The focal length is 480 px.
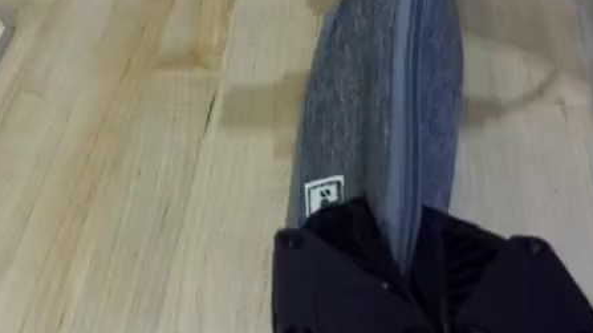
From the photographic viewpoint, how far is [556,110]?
295 millimetres

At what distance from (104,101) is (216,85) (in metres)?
0.075

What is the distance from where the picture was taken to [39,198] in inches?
10.86

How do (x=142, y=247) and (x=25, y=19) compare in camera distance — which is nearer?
(x=142, y=247)

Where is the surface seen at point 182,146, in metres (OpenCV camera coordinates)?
(-0.070, -0.012, 0.291)

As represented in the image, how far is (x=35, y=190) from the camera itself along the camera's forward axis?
278mm

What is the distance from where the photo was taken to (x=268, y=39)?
33.1 cm

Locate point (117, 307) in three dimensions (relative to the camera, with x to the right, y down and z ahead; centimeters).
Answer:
(-9.3, 7.3, 24.3)

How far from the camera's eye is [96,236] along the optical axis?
26.3 cm

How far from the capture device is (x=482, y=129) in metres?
0.290

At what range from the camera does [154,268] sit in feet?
0.831

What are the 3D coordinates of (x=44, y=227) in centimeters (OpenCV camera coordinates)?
(-14.4, 3.5, 26.7)

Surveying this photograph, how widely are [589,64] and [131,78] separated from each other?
0.291 meters

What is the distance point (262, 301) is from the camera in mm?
243

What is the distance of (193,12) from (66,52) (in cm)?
9.3

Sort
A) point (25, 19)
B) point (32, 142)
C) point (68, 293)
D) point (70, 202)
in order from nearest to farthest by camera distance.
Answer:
point (68, 293) < point (70, 202) < point (32, 142) < point (25, 19)

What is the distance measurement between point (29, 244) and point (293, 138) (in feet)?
0.534

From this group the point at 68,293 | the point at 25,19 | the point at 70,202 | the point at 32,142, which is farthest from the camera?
the point at 25,19

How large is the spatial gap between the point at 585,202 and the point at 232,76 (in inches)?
8.49

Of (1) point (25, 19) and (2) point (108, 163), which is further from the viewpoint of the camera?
(1) point (25, 19)

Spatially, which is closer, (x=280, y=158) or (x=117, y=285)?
(x=117, y=285)

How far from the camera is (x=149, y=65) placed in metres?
0.324

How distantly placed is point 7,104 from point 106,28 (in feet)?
0.283
